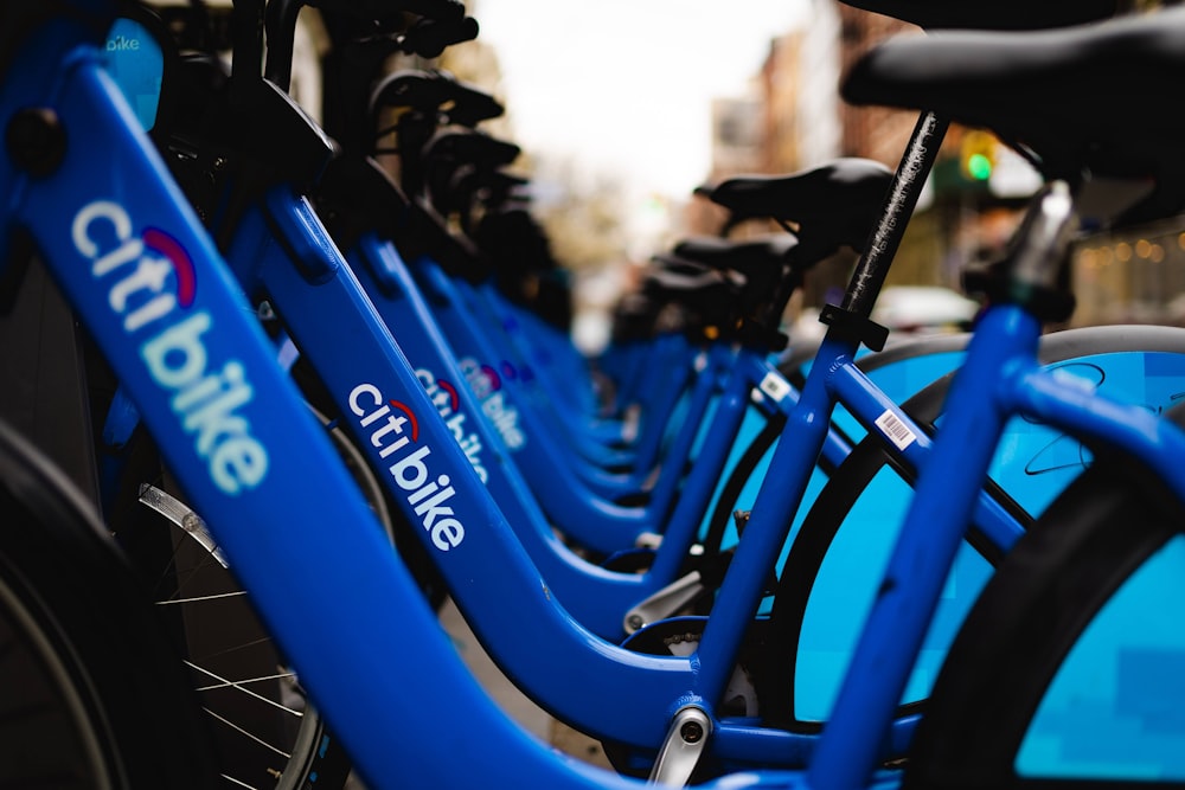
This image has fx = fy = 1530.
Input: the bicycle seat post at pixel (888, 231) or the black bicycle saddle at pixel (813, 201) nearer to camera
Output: the bicycle seat post
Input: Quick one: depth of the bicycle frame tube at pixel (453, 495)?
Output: 1.57 m
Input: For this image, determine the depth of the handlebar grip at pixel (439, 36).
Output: 1.77 m
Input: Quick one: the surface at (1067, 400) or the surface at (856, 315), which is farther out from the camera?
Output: the surface at (856, 315)
